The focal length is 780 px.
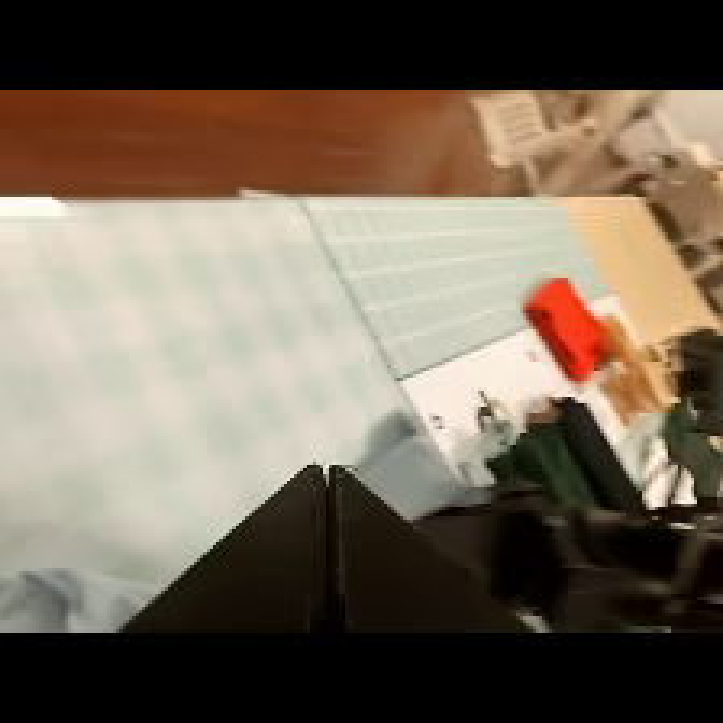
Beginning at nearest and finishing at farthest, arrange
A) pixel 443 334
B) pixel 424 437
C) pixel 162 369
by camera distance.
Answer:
pixel 162 369
pixel 424 437
pixel 443 334

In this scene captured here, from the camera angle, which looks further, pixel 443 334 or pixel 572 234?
pixel 572 234

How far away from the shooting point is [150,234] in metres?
0.71

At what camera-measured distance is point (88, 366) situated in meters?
0.60

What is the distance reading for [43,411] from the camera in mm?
559

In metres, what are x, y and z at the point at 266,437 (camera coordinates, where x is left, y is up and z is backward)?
(0.065, -0.059, -0.717)

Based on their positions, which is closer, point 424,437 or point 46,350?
point 46,350

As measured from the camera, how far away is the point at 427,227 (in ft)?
3.88

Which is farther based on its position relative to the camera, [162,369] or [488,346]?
[488,346]

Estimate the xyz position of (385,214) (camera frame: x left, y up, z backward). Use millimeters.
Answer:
(-69, 226, -1097)

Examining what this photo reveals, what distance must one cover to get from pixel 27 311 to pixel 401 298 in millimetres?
544

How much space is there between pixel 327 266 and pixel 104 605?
0.51m

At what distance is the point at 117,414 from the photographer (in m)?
0.61

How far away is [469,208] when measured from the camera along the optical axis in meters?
1.35

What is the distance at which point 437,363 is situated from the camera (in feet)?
3.33

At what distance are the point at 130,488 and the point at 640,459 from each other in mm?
1077

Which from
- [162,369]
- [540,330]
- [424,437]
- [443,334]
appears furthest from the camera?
[540,330]

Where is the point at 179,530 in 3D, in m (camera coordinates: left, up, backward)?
(0.123, -0.122, -0.604)

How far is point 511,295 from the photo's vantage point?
131.3 cm

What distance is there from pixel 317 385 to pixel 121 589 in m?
0.33

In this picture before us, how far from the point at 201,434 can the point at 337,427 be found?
0.595 ft

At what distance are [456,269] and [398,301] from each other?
223mm

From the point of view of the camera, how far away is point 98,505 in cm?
56.1
